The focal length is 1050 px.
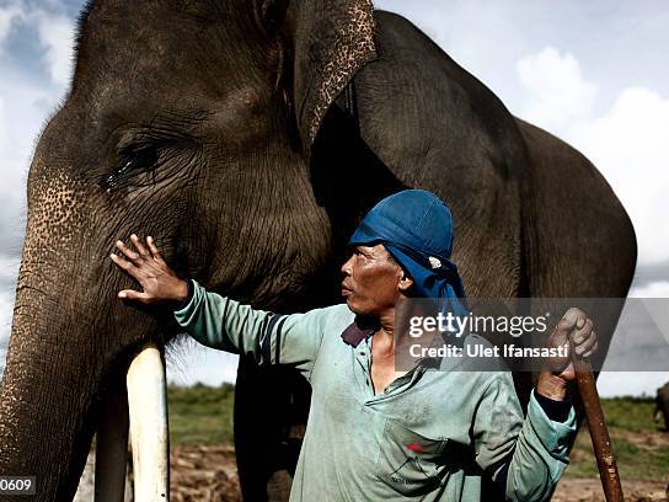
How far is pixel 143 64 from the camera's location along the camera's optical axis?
3650mm

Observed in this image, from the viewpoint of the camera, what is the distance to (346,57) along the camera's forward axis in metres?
3.55

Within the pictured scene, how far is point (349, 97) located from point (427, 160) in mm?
390

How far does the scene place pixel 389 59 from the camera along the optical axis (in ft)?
14.2

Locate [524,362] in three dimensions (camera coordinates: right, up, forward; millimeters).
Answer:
(807, -473, 4463)

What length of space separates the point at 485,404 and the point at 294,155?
5.26 ft

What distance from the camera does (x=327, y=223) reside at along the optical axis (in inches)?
157

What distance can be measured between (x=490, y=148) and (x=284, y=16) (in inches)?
41.2

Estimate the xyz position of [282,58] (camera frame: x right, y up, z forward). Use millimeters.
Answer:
(-194, 714, 3889)

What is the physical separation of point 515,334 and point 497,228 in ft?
1.55

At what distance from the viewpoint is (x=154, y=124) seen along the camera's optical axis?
144 inches

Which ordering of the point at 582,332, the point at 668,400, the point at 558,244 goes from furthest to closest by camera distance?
the point at 668,400, the point at 558,244, the point at 582,332

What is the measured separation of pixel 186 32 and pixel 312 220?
0.83 meters

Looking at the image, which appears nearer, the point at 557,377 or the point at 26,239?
the point at 557,377

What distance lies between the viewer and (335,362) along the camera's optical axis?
2.79 m

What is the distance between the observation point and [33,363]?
11.0 feet

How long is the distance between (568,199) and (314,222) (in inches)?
84.7

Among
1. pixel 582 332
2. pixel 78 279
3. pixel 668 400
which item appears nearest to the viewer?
pixel 582 332

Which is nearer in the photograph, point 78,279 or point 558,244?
point 78,279

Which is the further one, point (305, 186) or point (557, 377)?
point (305, 186)

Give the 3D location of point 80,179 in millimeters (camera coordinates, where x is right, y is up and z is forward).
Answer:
(-853, 242, 3519)

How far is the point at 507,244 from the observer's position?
14.0ft

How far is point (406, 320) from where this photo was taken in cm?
270
